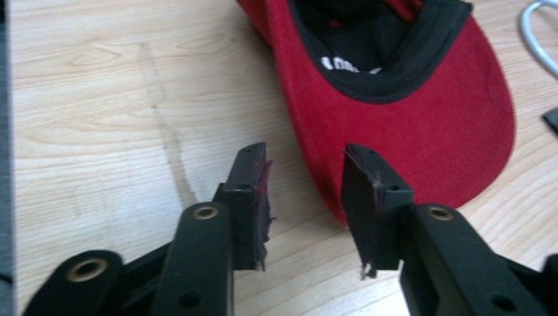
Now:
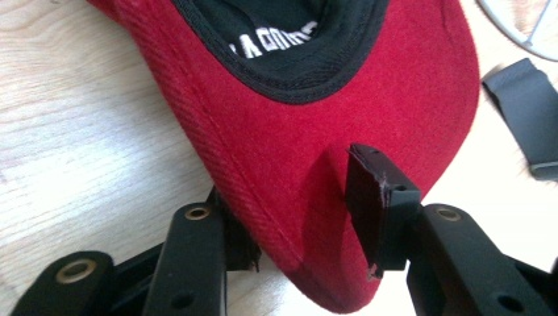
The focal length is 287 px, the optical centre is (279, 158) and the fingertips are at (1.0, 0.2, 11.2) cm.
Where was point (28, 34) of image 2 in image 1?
[217, 57]
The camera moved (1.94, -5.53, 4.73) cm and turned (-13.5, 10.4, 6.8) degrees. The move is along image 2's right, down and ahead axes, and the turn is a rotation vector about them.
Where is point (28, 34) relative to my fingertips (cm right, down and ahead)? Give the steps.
Match in image 1: (217, 57)
Lens distortion: small
With the camera's turn undone = (217, 57) rotated by (13.5, -10.4, -6.8) degrees = (129, -24)
Shift in x = 129 - 28 = 101 px
Pixels from centre = 129 - 279 = -150 px
Depth = (focal length · move right - pixels from centre · move ahead) / shift = (287 · 1.94 - (-150) · 4.73) / 101 = (556.78 - (-709.5)) / 101 = 1266.28 / 101 = 12.5 cm
Right of the camera = (x - centre x) · depth / focal length = (28 - 279) · 12.5 / 287 = -10.9 cm
Down from the camera = (y - centre y) · depth / focal length = (34 - 158) · 12.5 / 287 = -5.4 cm
From the fingertips = (right, down, depth) - fingertips = (-10.9, -5.4, 12.5) - (1.0, 0.2, 11.2) = (-11.9, -5.6, 1.3) cm
Would closing now pinch that exact spot? no
